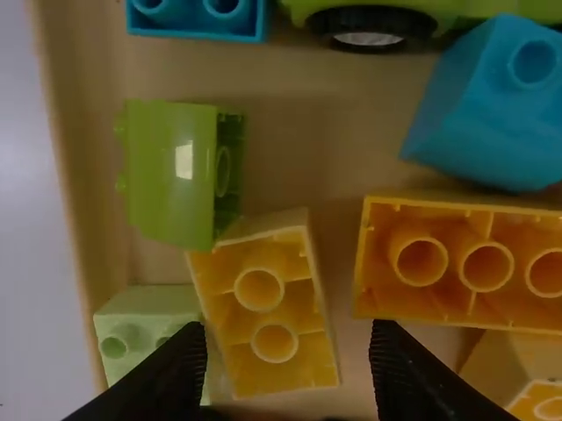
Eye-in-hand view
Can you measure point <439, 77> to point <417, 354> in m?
About 0.072 meters.

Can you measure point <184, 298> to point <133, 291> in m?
About 0.021 meters.

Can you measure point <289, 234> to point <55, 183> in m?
About 0.085 meters.

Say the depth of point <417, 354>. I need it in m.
About 0.070 meters.

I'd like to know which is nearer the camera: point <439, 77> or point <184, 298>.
Point <439, 77>.

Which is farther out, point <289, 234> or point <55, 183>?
Point <55, 183>.

